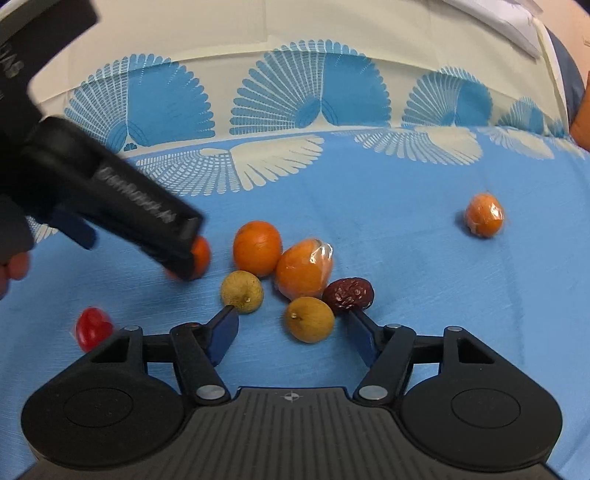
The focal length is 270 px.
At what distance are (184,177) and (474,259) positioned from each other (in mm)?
314

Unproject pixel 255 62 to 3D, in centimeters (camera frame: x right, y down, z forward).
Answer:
(-5.6, -26.8, 33.4)

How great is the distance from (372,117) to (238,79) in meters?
0.228

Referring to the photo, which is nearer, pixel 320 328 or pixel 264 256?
pixel 320 328

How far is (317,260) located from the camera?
0.155 m

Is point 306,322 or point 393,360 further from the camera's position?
point 306,322

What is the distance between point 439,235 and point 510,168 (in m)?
0.258

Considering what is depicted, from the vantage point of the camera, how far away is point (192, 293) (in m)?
0.174

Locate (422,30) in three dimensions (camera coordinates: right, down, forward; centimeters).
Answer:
(23.7, -39.9, 34.7)

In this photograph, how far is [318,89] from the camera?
14.74 inches

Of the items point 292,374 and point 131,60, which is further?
point 131,60

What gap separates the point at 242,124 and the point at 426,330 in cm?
36.2

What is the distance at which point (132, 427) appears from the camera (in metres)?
0.040

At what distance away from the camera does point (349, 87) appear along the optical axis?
1.255ft

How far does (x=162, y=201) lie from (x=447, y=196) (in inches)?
10.34

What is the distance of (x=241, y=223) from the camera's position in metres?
0.229

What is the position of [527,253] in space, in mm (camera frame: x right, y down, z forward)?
(209, 6, 180)

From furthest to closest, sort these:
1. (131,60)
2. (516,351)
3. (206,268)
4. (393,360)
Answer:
(131,60) > (206,268) > (516,351) > (393,360)

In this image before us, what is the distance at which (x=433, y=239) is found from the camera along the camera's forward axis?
0.662 feet

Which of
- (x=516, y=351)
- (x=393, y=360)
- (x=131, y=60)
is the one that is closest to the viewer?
(x=393, y=360)

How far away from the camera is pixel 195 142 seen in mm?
369

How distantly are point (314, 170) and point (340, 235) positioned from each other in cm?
11.3

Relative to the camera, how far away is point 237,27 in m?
0.301
